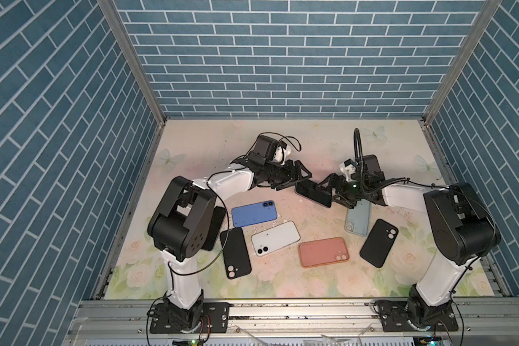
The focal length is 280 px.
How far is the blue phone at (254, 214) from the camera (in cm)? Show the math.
Edges: (232, 218), (277, 209)
Actual size ≈ 15.4 cm
Size in pixels = √((277 - 232)² + (218 - 209)²) = 46 px
Depth = focal length · actual size / size in pixels = 280 · 15.4 / 46 = 93.7 cm
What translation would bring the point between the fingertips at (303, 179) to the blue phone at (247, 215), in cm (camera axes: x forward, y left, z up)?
3.4, 19.0, -12.6
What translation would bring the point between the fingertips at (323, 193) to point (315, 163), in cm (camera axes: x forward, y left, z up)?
12.7, 1.3, 9.3
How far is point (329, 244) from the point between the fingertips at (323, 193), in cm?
16.6
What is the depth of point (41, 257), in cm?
64.8
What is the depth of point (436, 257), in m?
0.58
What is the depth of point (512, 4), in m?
0.82
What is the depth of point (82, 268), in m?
0.78
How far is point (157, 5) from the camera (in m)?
0.90
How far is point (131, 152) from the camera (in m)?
1.05
